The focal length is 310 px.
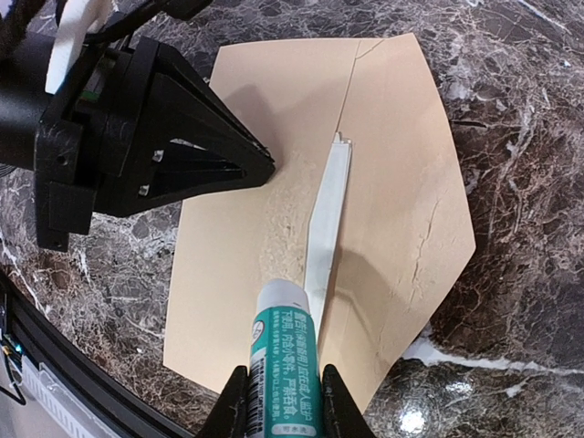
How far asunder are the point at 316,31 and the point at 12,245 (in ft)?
1.338

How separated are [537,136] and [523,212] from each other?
41mm

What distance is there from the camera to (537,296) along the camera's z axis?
0.376 ft

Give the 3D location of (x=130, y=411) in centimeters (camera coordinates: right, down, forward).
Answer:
(-12.3, 15.3, 19.7)

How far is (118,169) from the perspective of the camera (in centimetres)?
8.6

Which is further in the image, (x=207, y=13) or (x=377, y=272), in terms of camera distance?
(x=207, y=13)

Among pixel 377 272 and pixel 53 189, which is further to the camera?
pixel 377 272

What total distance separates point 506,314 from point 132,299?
229 mm

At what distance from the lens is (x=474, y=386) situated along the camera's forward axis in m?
0.121

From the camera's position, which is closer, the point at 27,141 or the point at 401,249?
the point at 27,141

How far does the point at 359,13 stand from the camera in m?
0.157

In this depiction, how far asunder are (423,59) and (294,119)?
79 mm

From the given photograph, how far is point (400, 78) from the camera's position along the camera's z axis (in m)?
0.145

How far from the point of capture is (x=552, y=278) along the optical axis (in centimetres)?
11.2

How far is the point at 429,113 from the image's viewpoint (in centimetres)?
13.7

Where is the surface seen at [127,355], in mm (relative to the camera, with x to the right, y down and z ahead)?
(-117, 102, 199)

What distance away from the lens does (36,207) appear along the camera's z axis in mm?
80
